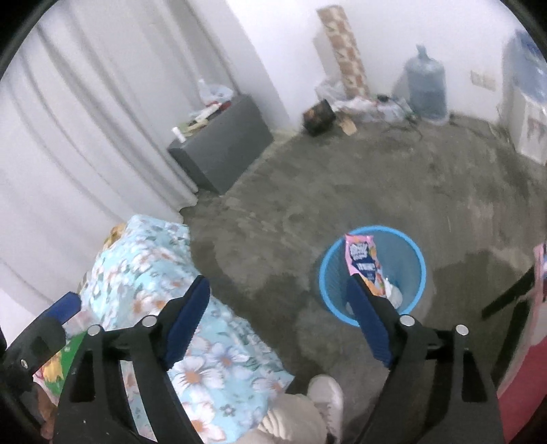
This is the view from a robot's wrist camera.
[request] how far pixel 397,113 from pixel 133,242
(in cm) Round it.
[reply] About 135cm
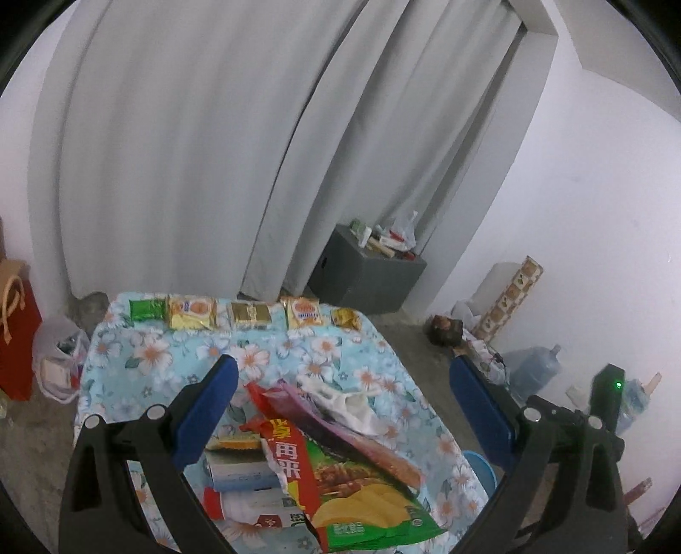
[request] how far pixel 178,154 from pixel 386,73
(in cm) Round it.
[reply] About 89cm
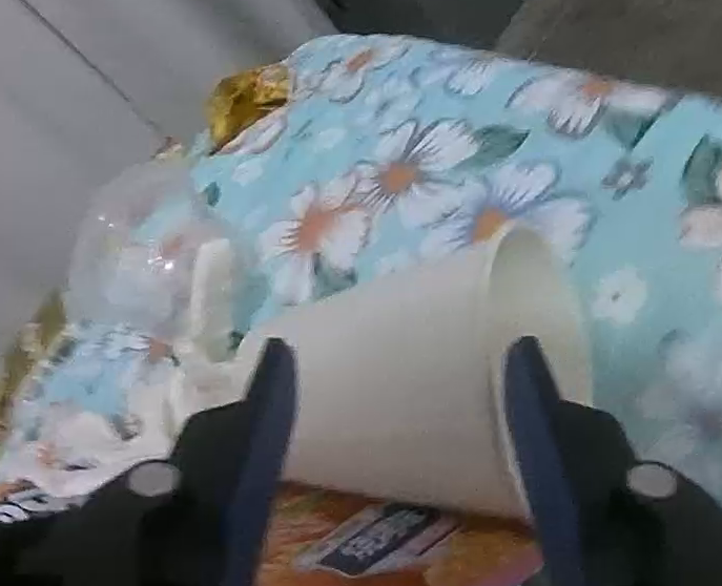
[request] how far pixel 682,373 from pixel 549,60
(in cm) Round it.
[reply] About 96cm
